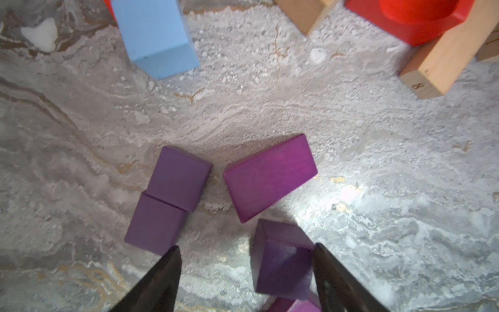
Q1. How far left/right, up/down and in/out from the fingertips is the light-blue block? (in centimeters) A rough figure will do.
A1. 5 to the left, 10 up, 4 forward

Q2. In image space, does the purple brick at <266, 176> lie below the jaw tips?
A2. no

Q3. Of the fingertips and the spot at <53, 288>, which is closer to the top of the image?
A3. the fingertips

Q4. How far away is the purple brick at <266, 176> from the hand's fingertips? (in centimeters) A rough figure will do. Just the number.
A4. 4

